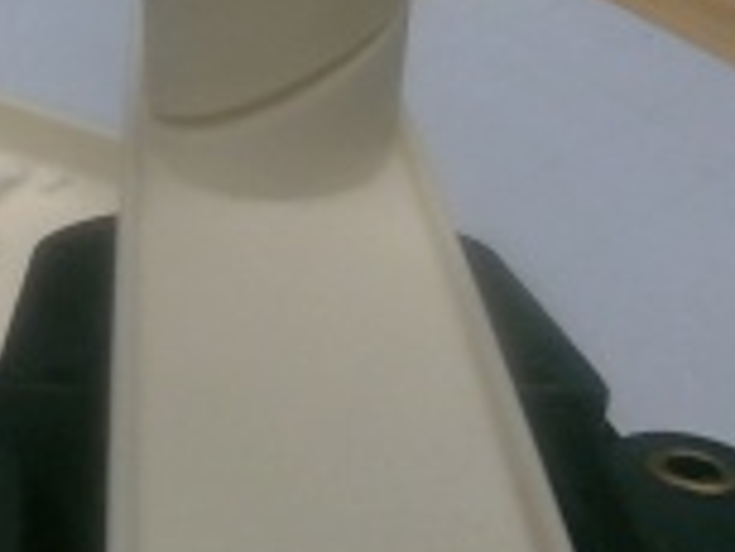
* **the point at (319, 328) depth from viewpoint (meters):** 0.087
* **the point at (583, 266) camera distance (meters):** 0.284
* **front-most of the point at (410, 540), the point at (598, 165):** point at (410, 540)
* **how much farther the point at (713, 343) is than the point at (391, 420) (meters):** 0.192
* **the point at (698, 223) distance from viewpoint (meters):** 0.306
